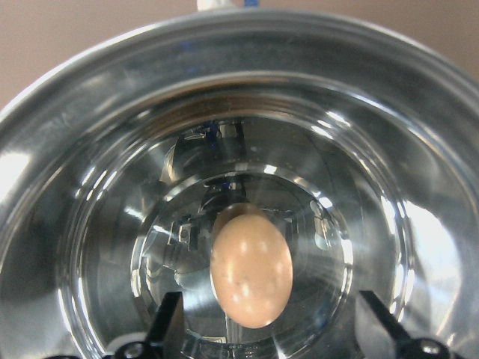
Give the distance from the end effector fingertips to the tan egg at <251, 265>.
2.6 cm

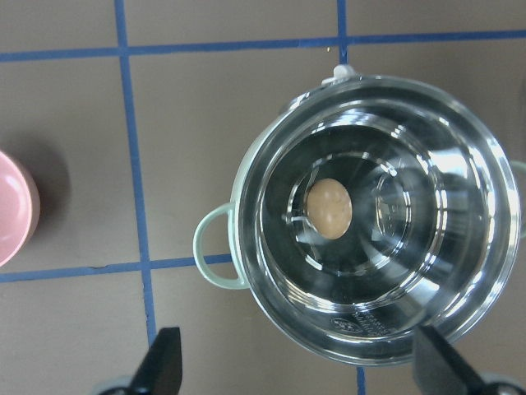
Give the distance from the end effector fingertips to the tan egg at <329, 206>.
23.4 cm

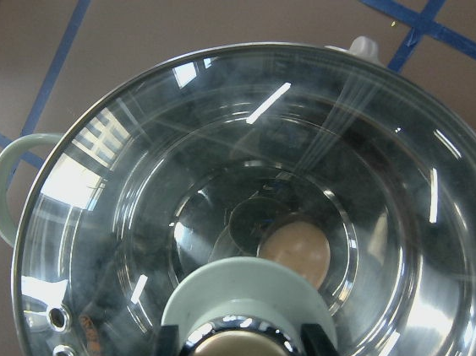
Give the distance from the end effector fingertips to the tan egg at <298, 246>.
11.9 cm

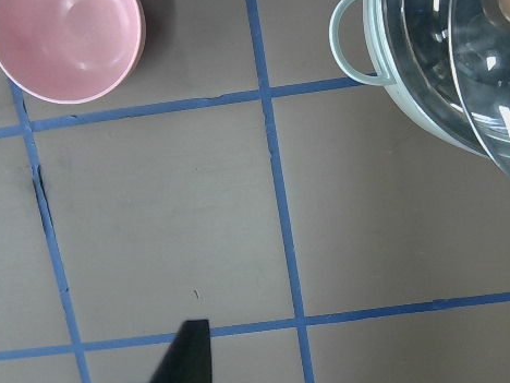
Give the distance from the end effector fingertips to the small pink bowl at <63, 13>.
43.3 cm

